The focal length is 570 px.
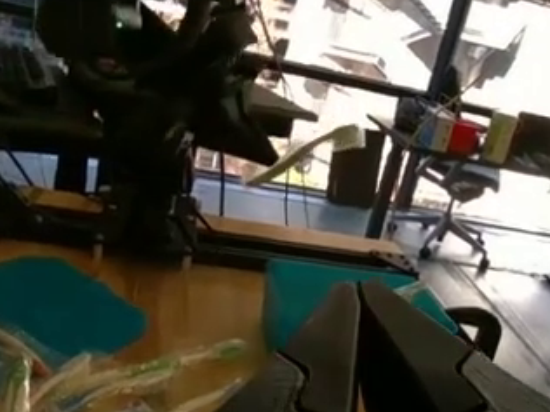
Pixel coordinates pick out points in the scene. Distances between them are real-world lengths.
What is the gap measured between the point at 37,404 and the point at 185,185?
1.206 feet

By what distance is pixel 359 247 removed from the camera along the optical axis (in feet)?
2.830

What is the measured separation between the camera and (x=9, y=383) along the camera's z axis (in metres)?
0.414

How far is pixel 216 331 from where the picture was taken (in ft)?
1.926

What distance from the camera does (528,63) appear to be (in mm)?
3663

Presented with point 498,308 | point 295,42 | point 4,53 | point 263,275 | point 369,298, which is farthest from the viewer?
point 295,42

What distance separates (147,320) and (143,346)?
0.151 feet

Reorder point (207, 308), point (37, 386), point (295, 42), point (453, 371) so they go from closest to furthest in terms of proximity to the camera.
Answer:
point (453, 371)
point (37, 386)
point (207, 308)
point (295, 42)

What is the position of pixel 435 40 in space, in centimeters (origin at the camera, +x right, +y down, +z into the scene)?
(103.9, -106.3, 355.8)

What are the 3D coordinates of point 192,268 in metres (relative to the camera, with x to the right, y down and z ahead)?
(-0.101, 0.078, 0.710)

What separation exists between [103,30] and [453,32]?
11.435 feet

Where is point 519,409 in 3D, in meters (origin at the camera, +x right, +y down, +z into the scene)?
(0.026, 0.022, 0.058)

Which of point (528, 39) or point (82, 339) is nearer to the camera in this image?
point (82, 339)

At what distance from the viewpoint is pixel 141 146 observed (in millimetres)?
668

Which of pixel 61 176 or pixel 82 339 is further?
pixel 61 176

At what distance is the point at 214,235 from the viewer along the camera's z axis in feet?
2.561

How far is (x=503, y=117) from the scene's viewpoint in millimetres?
2394

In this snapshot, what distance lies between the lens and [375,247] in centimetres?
87.6

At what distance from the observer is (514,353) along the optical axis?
2.440 metres

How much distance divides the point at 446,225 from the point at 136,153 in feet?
9.972

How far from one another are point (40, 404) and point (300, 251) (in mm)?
449

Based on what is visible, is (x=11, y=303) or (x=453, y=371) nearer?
(x=453, y=371)

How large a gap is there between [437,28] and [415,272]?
122.81 inches
